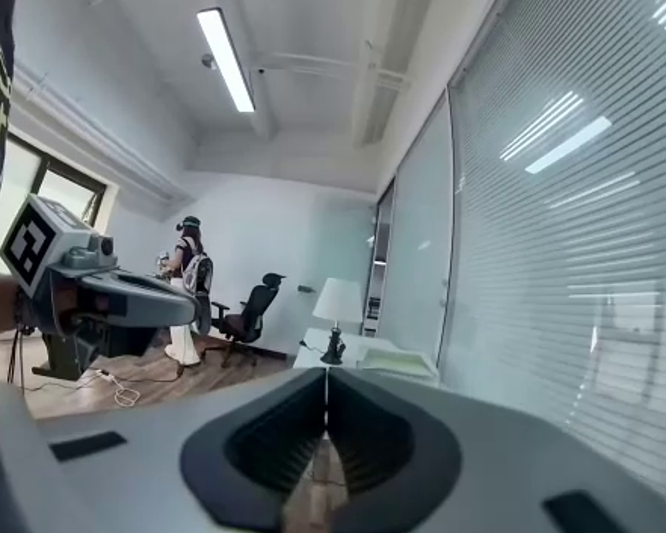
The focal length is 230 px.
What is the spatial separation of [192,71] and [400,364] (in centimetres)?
338.6

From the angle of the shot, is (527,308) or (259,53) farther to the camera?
(259,53)

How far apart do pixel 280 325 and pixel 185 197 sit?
223.8 centimetres

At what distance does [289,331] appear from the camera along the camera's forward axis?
2.75m

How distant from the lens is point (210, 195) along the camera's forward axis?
285.7 cm

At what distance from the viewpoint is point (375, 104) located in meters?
2.46

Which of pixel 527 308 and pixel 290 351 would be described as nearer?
pixel 527 308

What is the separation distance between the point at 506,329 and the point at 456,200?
67.8 centimetres

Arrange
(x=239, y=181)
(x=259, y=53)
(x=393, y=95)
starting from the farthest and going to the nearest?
(x=239, y=181) → (x=393, y=95) → (x=259, y=53)

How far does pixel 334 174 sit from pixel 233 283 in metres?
2.04

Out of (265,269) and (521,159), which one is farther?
(265,269)

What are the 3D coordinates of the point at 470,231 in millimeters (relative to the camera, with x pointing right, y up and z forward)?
(591, 146, 884)

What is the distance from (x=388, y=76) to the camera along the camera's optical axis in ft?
6.31

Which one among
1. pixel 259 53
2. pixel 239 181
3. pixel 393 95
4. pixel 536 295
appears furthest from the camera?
pixel 239 181

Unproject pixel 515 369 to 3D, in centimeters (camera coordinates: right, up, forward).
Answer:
(52.8, -30.0, 52.5)

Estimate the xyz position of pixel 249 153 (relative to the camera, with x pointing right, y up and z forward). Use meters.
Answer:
(-1.229, 1.679, 3.011)

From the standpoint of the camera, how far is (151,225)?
2.60m

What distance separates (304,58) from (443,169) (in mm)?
1880

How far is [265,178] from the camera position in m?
2.97

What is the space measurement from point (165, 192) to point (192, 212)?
481 mm

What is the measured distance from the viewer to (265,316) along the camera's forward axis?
2.75m

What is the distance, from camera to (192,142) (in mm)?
2845

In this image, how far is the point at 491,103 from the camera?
73.4 cm
